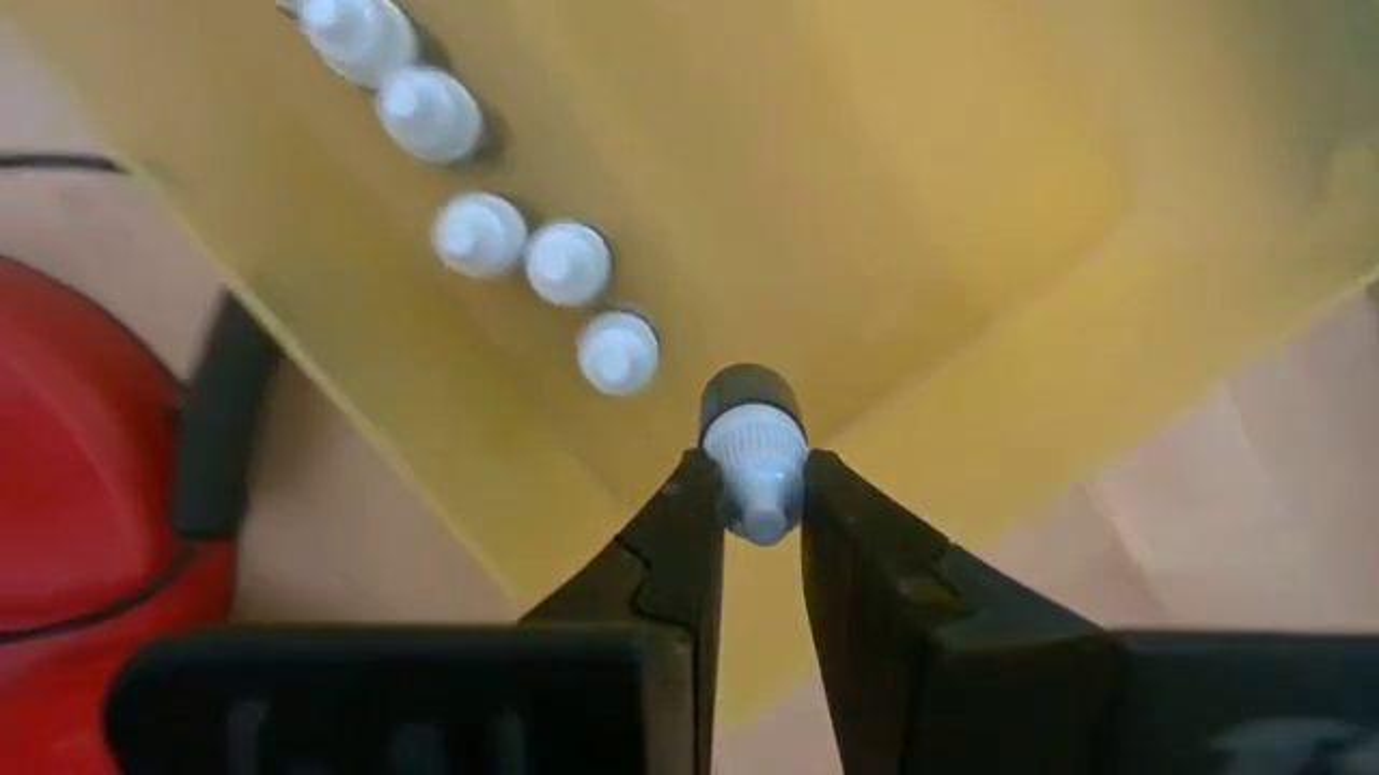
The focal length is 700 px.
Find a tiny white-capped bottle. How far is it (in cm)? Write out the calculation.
Location: (360, 33)
Endpoints: (311, 44), (419, 44)
Apparent size = 419 - 311 = 108 px
Real size ≈ 2.0 cm
Depth = focal length · real size / apparent size = 700 · 2.0 / 108 = 13.0 cm
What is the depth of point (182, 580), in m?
0.166
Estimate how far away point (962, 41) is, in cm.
17.6
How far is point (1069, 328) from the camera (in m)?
0.186
